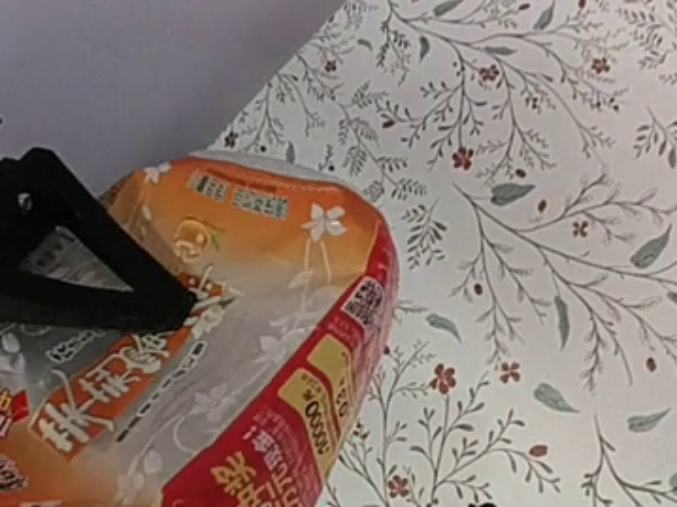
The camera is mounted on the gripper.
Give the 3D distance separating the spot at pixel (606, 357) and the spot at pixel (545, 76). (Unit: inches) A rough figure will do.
approx. 8 in
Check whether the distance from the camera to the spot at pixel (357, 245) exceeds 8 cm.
yes
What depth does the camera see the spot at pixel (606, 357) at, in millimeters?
approx. 368 mm
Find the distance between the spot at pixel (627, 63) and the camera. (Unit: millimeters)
approx. 423 mm
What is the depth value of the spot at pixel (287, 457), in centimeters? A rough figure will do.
approx. 14 cm
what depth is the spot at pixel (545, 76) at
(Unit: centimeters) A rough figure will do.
approx. 46 cm
